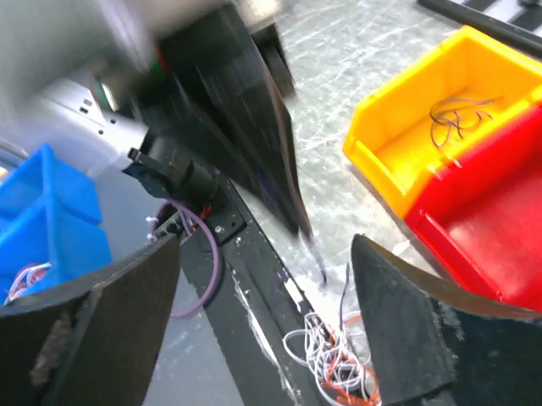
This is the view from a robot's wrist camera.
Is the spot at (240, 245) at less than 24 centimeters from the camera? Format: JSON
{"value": false}
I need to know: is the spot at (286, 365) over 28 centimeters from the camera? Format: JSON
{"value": true}
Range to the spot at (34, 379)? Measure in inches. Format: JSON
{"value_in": 2.5}
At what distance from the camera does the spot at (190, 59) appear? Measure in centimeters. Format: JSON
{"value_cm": 11.6}
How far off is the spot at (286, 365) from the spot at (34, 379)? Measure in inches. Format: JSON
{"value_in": 12.9}
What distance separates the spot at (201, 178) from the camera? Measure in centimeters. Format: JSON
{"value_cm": 47.7}
